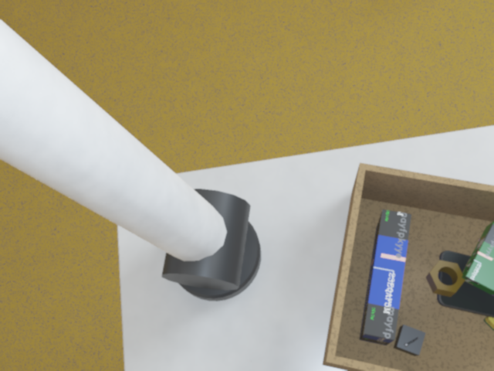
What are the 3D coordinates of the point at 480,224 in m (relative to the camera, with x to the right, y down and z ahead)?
(0.344, 0.057, 0.829)

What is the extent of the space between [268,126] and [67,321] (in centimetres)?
81.6

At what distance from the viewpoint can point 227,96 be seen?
1.778m

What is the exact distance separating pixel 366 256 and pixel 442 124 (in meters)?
0.992

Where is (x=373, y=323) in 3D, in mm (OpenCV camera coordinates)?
(160, 173, 708)

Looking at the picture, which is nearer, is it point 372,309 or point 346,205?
point 372,309

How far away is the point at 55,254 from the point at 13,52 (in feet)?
4.546

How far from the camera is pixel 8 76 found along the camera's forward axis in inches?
14.06

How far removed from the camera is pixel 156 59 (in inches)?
72.68

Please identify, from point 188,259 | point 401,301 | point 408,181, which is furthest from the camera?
point 401,301

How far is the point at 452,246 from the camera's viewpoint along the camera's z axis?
2.696 ft

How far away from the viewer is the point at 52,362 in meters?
1.550

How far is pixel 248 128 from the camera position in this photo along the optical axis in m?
1.735

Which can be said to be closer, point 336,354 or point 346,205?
point 336,354

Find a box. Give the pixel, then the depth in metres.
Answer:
(385, 278), 0.725 metres

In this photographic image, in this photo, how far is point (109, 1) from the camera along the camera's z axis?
1940 millimetres

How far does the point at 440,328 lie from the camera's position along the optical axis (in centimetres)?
78.5

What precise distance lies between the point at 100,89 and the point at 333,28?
779 mm
